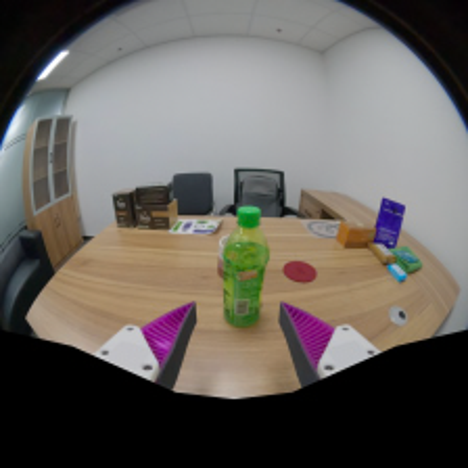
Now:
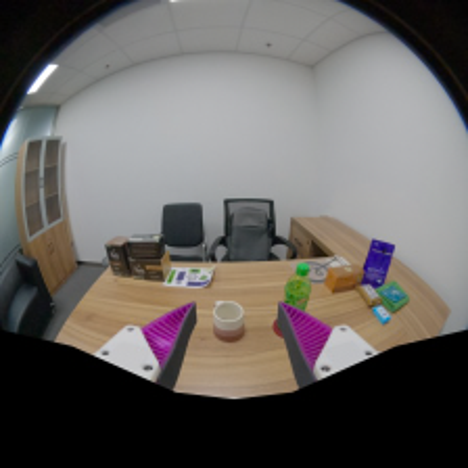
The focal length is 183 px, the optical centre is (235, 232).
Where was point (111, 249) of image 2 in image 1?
[118, 198]
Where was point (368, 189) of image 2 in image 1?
[377, 164]
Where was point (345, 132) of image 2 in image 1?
[355, 111]
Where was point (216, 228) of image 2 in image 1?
[226, 198]
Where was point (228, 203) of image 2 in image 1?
[239, 172]
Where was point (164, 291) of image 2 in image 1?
[168, 237]
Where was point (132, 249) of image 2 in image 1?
[139, 195]
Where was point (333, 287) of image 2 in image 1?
[345, 241]
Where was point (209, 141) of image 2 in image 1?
[221, 114]
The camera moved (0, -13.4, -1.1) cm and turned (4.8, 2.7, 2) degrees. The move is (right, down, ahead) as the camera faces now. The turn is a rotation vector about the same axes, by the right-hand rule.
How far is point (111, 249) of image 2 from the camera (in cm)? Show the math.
In image 1: (118, 198)
Lens distortion: too large to triangulate
Estimated depth ≈ 59.9 cm
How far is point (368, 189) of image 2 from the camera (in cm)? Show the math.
In image 1: (377, 164)
Lens distortion: too large to triangulate
Estimated depth ≈ 105.0 cm
